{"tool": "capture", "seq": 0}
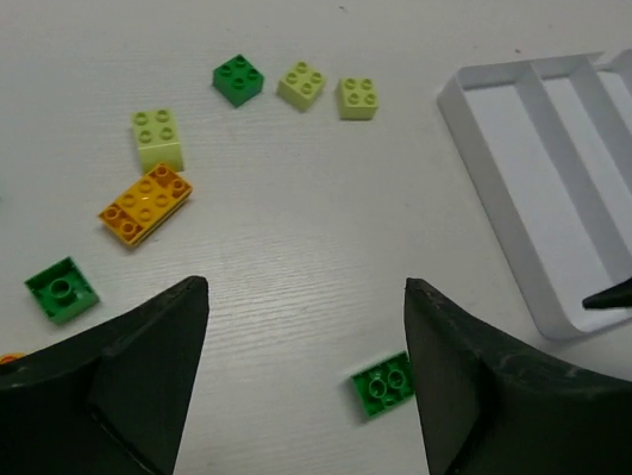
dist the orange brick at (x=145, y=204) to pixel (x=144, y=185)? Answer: Roughly 1.5 centimetres.
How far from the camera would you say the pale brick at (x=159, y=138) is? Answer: It's 36.1 centimetres away.
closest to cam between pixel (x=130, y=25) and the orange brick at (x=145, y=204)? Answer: The orange brick at (x=145, y=204) is closest.
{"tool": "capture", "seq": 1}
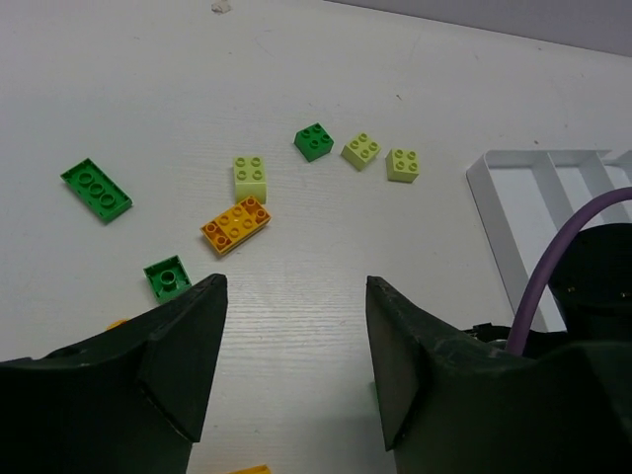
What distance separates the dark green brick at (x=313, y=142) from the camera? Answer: Estimated at 43.4 centimetres.
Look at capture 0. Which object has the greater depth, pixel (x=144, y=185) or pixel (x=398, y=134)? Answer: I think pixel (x=398, y=134).
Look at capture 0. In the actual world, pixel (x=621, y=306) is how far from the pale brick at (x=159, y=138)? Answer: Best guess: 33.7 centimetres.
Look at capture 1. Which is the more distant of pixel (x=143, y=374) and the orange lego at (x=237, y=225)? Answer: The orange lego at (x=237, y=225) is the farther one.
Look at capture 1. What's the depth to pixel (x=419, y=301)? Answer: 40.5 centimetres.
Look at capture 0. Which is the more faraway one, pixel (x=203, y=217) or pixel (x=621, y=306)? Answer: Pixel (x=203, y=217) sits farther back.
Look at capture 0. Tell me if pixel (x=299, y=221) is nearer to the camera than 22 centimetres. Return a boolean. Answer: False
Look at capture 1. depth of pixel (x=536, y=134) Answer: I'd say 54.4 centimetres.
